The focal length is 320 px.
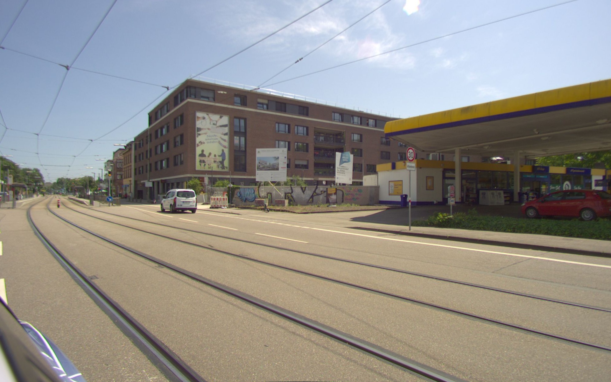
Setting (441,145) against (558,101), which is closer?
(558,101)

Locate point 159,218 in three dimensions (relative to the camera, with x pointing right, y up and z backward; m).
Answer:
(-7.88, -1.55, -17.73)

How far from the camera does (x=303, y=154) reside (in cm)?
5603

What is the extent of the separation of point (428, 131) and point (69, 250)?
58.1ft

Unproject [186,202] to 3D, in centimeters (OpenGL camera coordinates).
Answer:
(-829, -88, -2309)

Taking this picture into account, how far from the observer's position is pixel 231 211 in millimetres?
24725

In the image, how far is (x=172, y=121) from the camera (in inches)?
2019

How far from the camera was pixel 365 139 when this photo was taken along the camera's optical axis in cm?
6398

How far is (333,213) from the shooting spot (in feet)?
72.7

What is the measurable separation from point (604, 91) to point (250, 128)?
43604 millimetres

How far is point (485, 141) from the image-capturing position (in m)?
22.1

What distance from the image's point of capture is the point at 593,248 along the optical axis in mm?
8372

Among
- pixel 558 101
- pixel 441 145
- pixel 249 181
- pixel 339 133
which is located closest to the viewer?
pixel 558 101

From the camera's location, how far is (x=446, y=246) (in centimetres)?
913

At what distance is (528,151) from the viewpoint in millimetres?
28285

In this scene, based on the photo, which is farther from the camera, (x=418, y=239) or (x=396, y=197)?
(x=396, y=197)

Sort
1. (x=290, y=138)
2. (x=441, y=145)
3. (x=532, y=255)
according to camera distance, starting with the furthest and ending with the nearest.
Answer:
(x=290, y=138) → (x=441, y=145) → (x=532, y=255)

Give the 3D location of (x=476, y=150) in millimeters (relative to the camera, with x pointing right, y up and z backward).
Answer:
(15155, 3300, -27309)

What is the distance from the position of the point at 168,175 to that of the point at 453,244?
5090 cm

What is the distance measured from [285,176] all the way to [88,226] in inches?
700

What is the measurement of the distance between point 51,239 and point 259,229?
6.69 meters

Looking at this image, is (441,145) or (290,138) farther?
(290,138)

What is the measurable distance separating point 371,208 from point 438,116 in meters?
8.52
